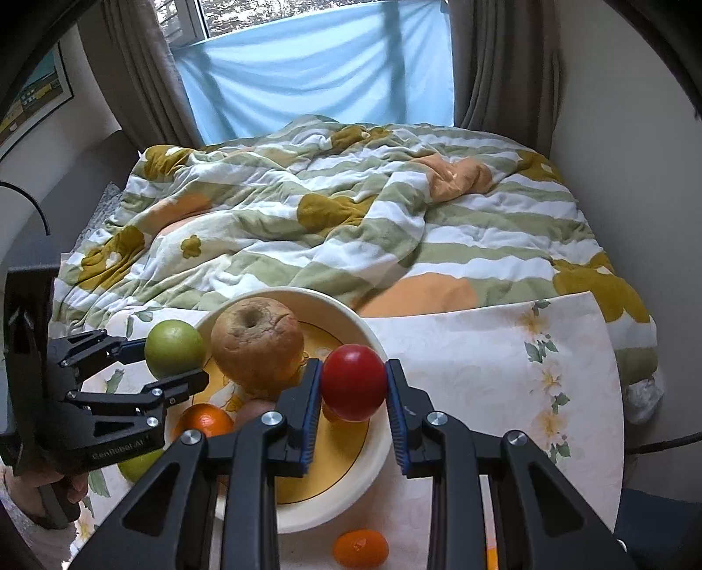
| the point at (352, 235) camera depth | 19 inches. |
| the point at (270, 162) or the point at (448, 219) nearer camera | The point at (448, 219). |
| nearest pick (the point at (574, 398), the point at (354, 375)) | The point at (354, 375). |
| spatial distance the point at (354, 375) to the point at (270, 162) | 32 inches. |
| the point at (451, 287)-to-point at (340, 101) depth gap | 24 inches. |
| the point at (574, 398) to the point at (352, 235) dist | 17 inches. |
